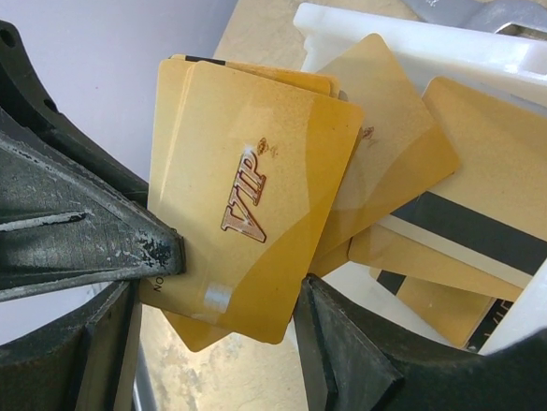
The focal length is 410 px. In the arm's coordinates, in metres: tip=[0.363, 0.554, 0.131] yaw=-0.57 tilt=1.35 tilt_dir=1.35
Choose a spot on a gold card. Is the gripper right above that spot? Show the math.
Gold card: at (247, 195)
Spot straight below the gripper: (220, 263)
Error right in the picture ≈ 0.035 m
Error up in the picture ≈ 0.013 m
Picture right, in the arm's axes = (cos(yaw), sin(yaw)) = (cos(-0.57), sin(-0.57)) = (0.842, -0.540)
Picture up, in the arm's axes = (-sin(yaw), cos(yaw)) = (0.540, 0.842)
Move = error right × picture right + error up × picture up = 0.035 × (0.842, -0.540) + 0.013 × (0.540, 0.842) = (0.036, -0.008) m
Target = tip + move = (0.363, 0.554) + (0.036, -0.008) = (0.399, 0.546) m
Length of the move = √(0.036² + (-0.008)²) = 0.037 m
Lined up (within 0.02 m)? 0.037 ≥ 0.02, so no
